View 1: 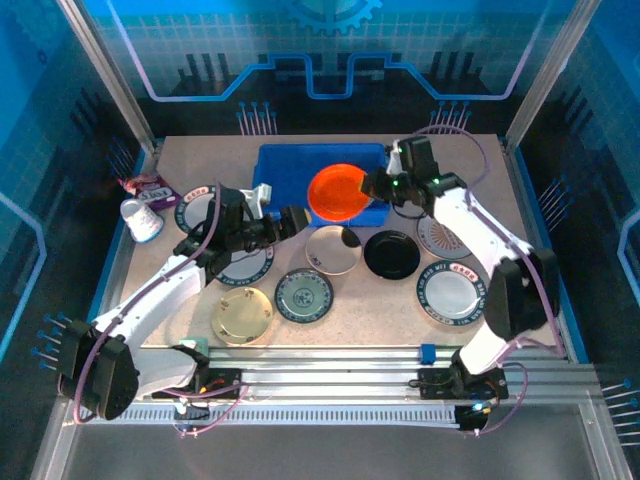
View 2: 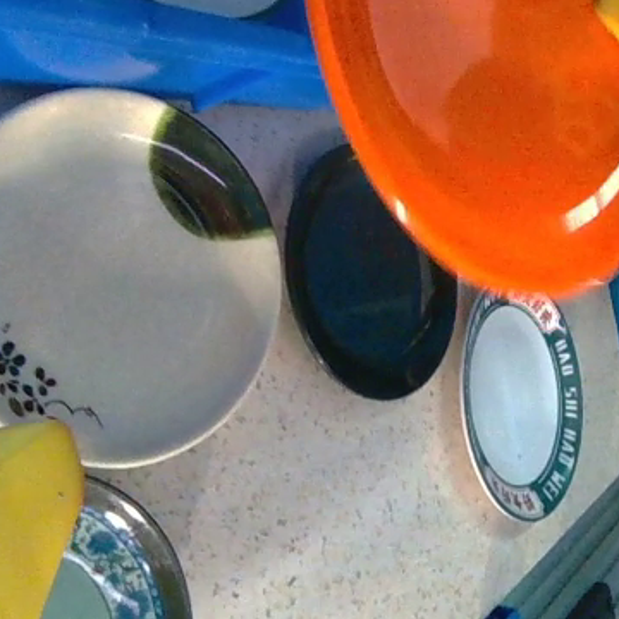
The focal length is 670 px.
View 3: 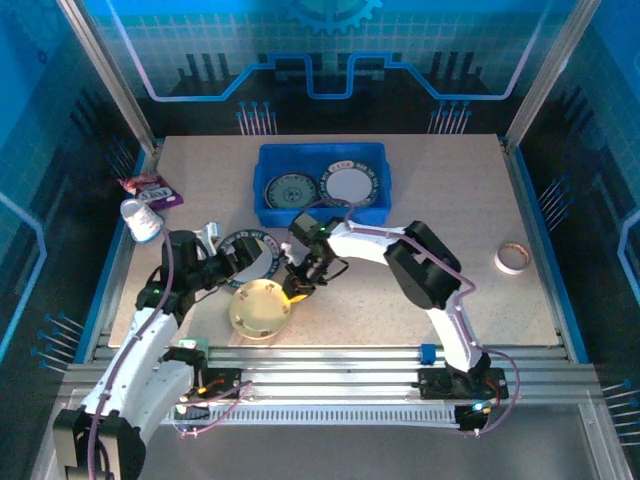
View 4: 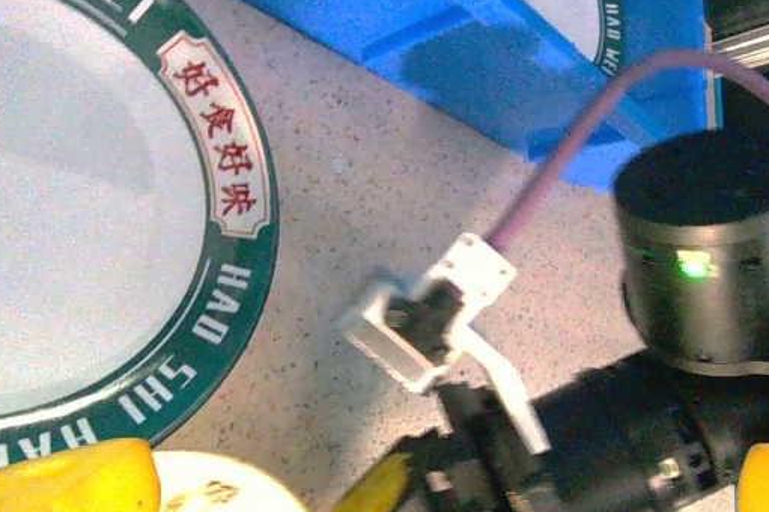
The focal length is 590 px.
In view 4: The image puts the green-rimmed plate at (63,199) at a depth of 18.5 cm.
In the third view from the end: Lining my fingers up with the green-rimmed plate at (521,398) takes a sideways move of 8.6 cm right.
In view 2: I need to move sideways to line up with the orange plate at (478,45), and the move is 1.8 cm right.
